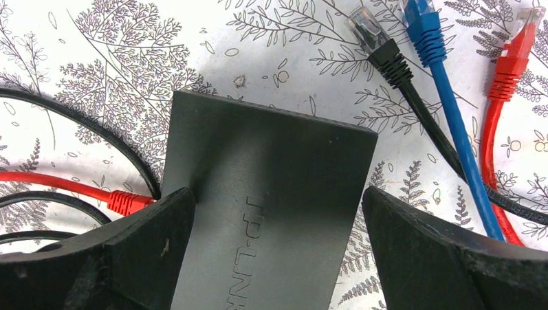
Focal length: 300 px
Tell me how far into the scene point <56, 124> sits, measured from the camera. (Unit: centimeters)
18 cm

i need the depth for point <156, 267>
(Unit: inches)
4 in

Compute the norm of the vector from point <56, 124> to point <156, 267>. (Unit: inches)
5 in

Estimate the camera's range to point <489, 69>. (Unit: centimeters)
15 cm

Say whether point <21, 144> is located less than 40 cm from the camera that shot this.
yes

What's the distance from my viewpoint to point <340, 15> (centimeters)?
15 cm

